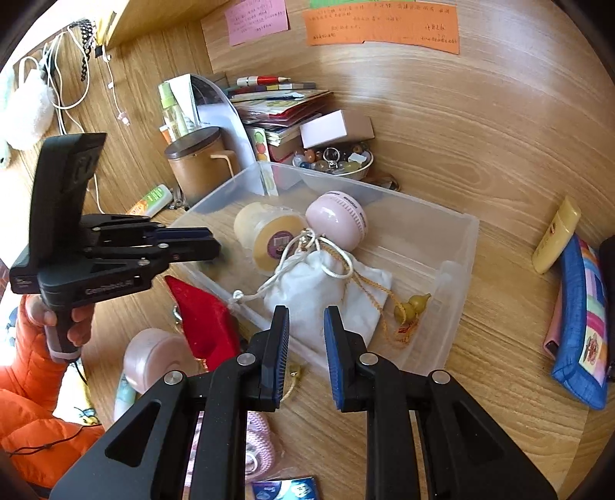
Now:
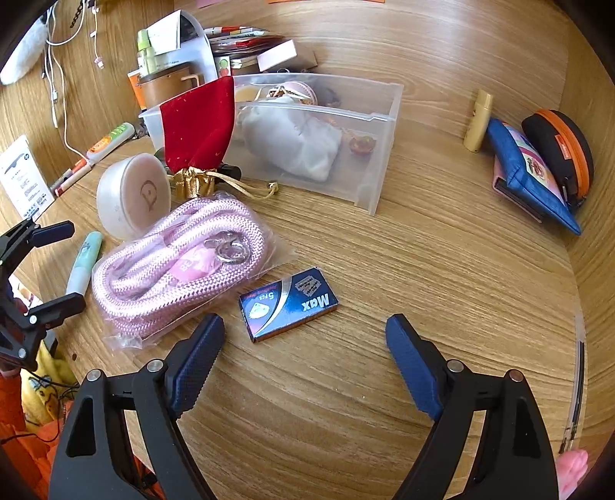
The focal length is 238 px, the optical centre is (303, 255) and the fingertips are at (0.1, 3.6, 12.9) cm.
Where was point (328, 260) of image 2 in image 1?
[327, 465]
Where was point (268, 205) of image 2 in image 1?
[289, 397]
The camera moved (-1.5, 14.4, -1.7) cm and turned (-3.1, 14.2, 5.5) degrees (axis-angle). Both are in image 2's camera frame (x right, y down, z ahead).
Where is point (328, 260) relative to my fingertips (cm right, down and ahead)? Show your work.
In image 1: (327, 465)
Lens distortion: too large to triangulate
Depth ≈ 14.9 cm
Right of the camera = (x - centre x) × depth / focal length = (328 - 303) × 14.9 / 238 = 1.6 cm
Down from the camera = (y - centre y) × depth / focal length = (260 - 255) × 14.9 / 238 = 0.3 cm
From the fingertips = (right, down, depth) - fingertips = (1.6, 0.3, 14.9) - (0.1, 3.6, 12.9) = (1.5, -3.3, 2.0) cm
Would closing now pinch that exact spot? no
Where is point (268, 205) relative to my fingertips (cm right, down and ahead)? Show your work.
In image 1: (289, 397)
Lens distortion: too large to triangulate
Depth ≈ 18.4 cm
Right of the camera = (x - centre x) × depth / focal length = (268 - 303) × 18.4 / 238 = -2.7 cm
Down from the camera = (y - centre y) × depth / focal length = (205 - 255) × 18.4 / 238 = -3.9 cm
From the fingertips = (right, down, depth) - fingertips = (-2.7, -3.9, 18.4) - (0.1, 3.6, 12.9) = (-2.8, -7.5, 5.5) cm
Would closing now pinch that exact spot? no
